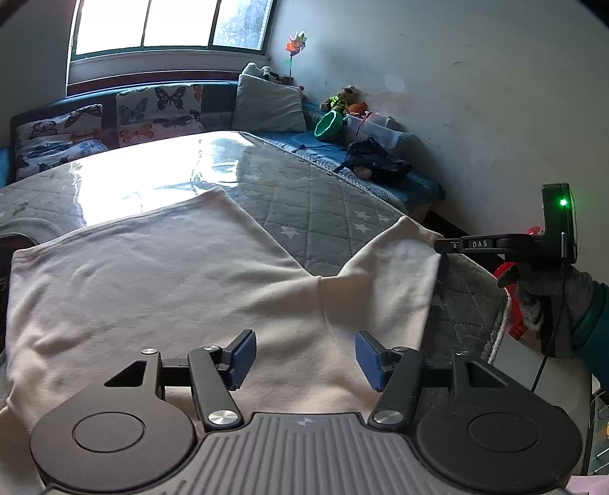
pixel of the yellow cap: can't see any yellow cap
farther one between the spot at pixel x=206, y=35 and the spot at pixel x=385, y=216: the spot at pixel x=206, y=35
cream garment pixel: x=152, y=286
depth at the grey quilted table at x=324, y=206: 39.5 cm
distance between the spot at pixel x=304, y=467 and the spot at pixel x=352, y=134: 205.3 cm
